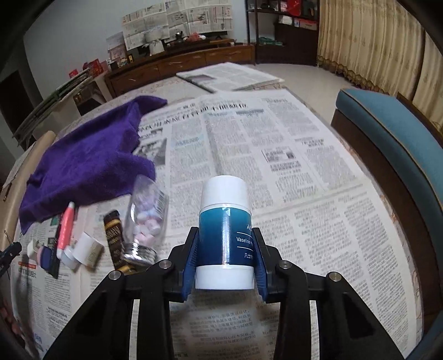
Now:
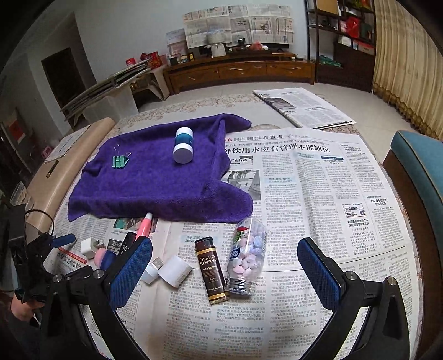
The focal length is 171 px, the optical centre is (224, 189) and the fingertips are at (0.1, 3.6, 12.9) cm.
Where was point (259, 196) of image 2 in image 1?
[163, 161]
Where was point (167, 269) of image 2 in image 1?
[77, 248]
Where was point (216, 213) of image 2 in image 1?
[121, 185]
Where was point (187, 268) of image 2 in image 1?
[97, 246]
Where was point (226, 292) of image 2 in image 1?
[127, 262]
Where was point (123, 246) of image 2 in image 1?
[55, 240]
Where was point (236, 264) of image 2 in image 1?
[136, 232]
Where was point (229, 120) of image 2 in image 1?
[143, 102]
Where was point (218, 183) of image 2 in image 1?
[116, 154]
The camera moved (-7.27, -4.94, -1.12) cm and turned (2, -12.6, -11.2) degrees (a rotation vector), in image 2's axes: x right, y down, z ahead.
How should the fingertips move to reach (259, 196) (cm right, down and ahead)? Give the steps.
In image 1: (163, 161)
Lens distortion: small
Corrected for the turn = (163, 161) rotated by (-2, 12.6, 11.2) degrees = (208, 161)
Shift in x = 208 - 259 = -51 px
Pixels from centre = 208 - 224 = -16 px
Depth = (focal length * move right - pixels from centre * move ahead) / shift = (171 * (-7.27) - (-16) * (-1.12)) / (-51) = (-1243.17 - 17.92) / (-51) = -1261.09 / (-51) = 24.7 cm
Right of the camera = (x - centre x) * depth / focal length = (259 - 224) * 24.7 / 171 = 5.1 cm
Down from the camera = (y - centre y) * depth / focal length = (196 - 189) * 24.7 / 171 = 1.0 cm
From the fingertips = (right, down, depth) - fingertips = (5.1, 1.0, 24.7) - (0.1, 3.6, 12.9) = (5.0, -2.6, 11.8) cm
If I closed now, would that point be between the fingertips? no
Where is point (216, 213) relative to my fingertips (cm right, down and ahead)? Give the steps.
In image 1: (121, 185)
Lens distortion: too large to triangulate
Depth by eye ≈ 21.8 cm
Right of the camera = (x - centre x) * depth / focal length = (216 - 224) * 21.8 / 171 = -1.0 cm
Down from the camera = (y - centre y) * depth / focal length = (213 - 189) * 21.8 / 171 = 3.1 cm
From the fingertips = (right, down, depth) - fingertips = (-1.0, 3.1, 21.8) - (0.1, 3.6, 12.9) = (-1.1, -0.5, 8.9) cm
If I closed now, would that point be between the fingertips? no
